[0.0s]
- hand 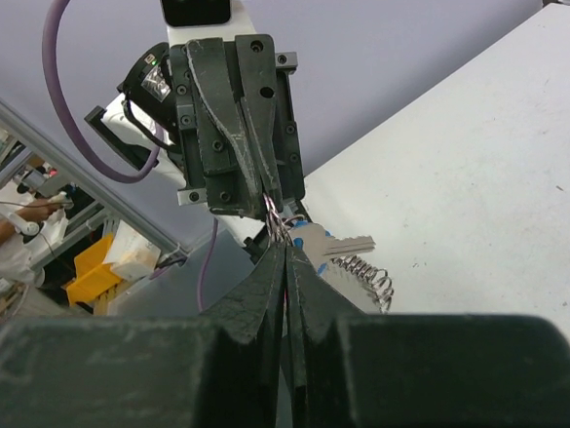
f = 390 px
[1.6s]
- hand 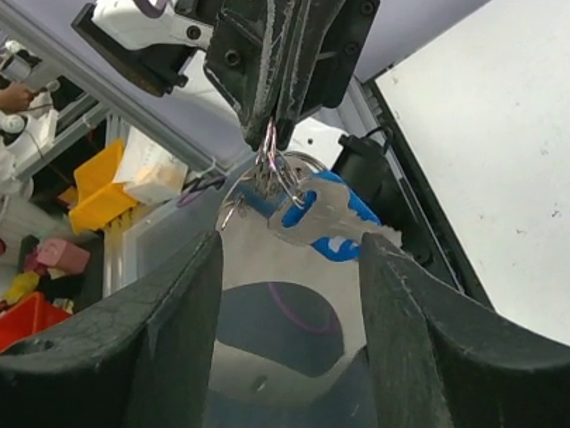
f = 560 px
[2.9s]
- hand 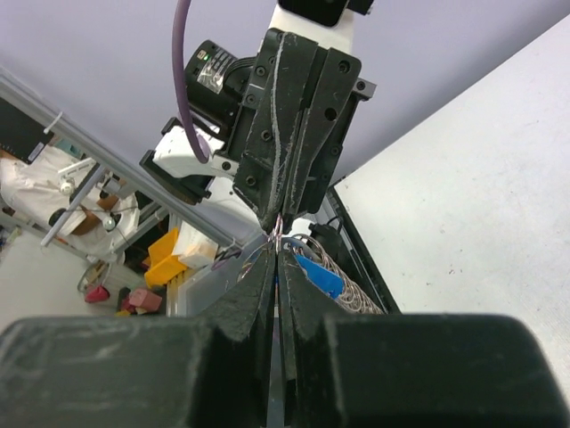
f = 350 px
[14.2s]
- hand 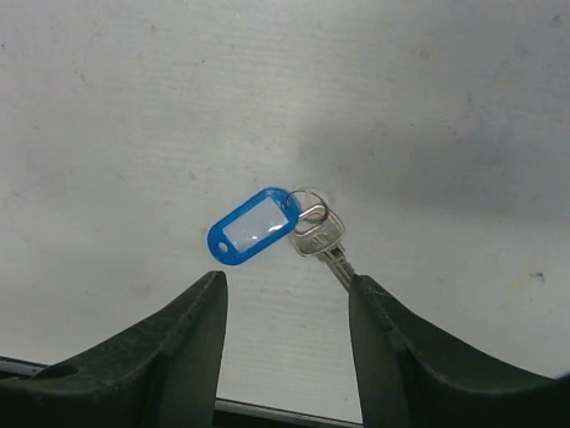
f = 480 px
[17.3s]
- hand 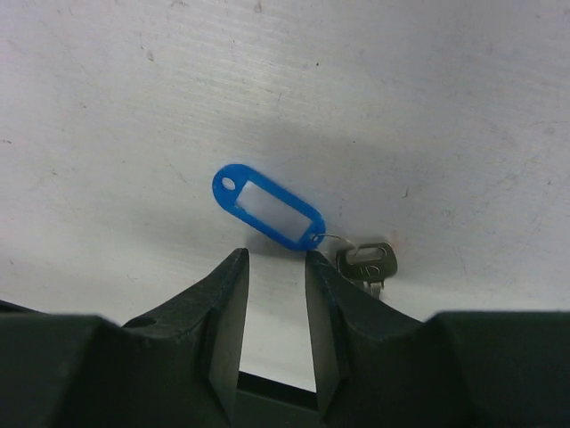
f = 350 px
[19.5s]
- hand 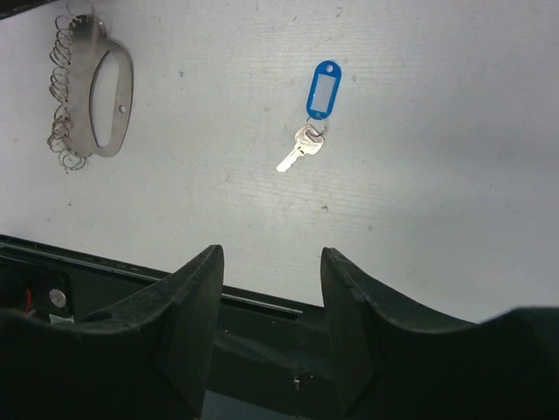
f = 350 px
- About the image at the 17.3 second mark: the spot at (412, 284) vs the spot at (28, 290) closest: the spot at (412, 284)
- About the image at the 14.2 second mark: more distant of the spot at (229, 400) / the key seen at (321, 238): the spot at (229, 400)
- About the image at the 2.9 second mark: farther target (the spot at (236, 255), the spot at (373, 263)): the spot at (236, 255)
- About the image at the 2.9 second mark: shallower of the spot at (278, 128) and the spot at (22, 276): the spot at (278, 128)
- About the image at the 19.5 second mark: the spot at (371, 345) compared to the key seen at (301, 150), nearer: the spot at (371, 345)
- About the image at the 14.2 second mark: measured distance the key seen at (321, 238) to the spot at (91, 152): 11.2 cm
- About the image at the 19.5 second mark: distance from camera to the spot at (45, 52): 37.6 cm
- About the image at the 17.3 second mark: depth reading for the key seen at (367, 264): 14.6 cm
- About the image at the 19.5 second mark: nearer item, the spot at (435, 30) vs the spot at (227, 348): the spot at (435, 30)
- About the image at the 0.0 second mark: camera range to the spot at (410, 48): 83.6 cm
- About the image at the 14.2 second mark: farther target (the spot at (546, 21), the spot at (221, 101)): the spot at (221, 101)
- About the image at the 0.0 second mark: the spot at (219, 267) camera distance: 86.1 cm
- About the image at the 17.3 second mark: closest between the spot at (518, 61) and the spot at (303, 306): the spot at (518, 61)
